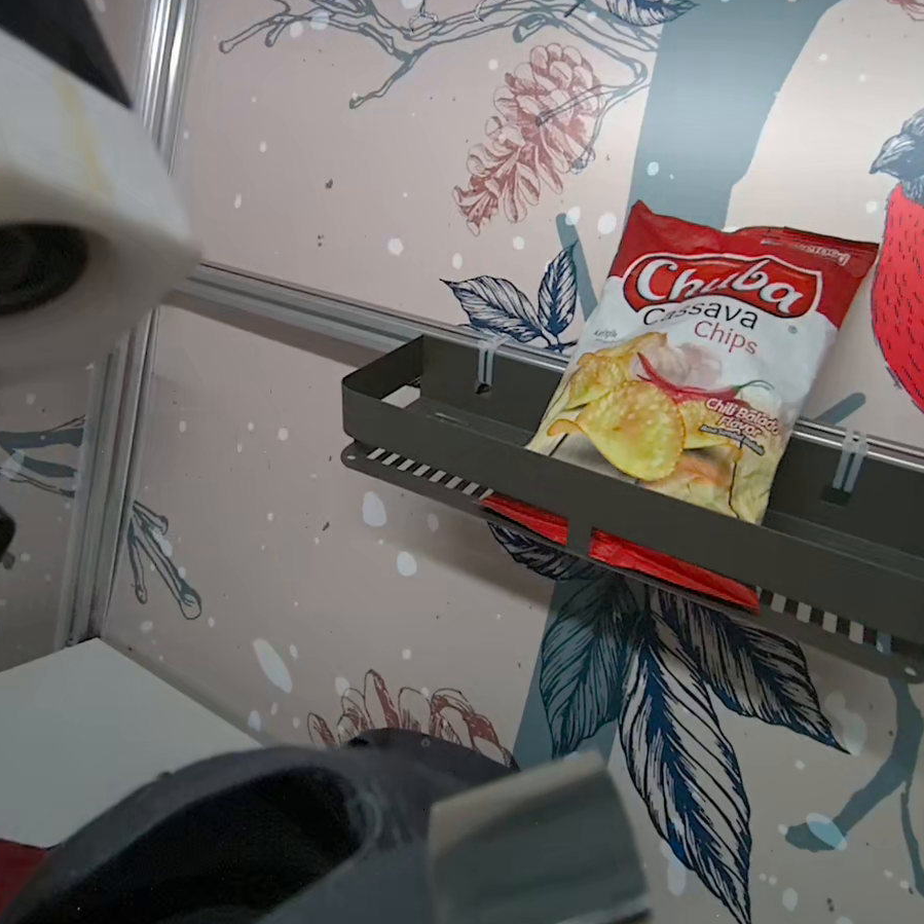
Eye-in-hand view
width of the chip bag in scene ... 15.9 centimeters.
